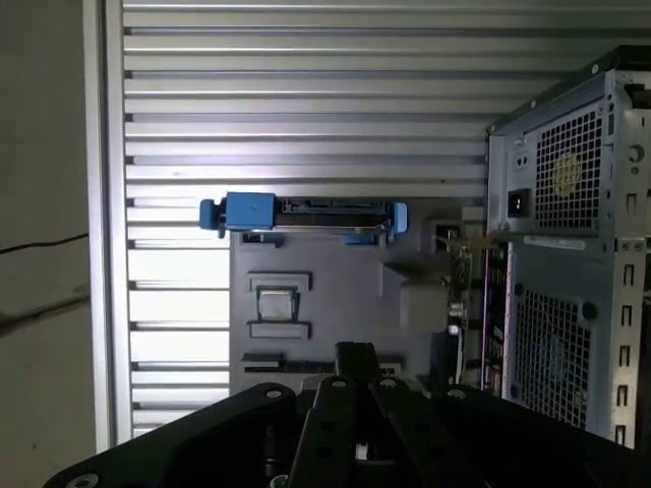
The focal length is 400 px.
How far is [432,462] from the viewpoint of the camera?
77 mm

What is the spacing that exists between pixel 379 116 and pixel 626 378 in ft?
0.904

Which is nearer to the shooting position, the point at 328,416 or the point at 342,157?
the point at 328,416

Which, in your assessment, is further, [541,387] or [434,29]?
[434,29]

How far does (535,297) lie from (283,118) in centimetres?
26.2

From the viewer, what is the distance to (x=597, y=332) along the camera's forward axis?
0.737ft

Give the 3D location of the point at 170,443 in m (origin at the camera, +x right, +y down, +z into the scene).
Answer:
(-0.035, 0.044, 0.090)

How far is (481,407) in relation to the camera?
107 mm

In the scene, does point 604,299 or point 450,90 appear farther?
point 450,90

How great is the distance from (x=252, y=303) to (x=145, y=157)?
17.1cm

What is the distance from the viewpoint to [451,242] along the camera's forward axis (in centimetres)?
30.6

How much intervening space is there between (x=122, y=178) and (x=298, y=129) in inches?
6.75

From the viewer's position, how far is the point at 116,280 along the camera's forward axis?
14.94 inches

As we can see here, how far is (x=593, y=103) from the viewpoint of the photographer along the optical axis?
0.249 meters

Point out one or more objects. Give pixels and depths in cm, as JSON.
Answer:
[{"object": "blue-framed drive", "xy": [304, 215], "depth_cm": 22.6}, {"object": "grey plastic holder tray", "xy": [335, 306], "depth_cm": 37.6}, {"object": "ram", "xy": [289, 362], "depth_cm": 37.7}, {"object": "open computer case", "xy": [571, 253], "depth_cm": 24.9}, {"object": "small square chip", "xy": [276, 301], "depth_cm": 36.6}]

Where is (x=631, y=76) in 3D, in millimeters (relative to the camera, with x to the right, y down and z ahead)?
(163, -92, 212)

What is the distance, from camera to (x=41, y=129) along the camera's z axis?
1.166m

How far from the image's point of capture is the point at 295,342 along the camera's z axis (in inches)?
14.80
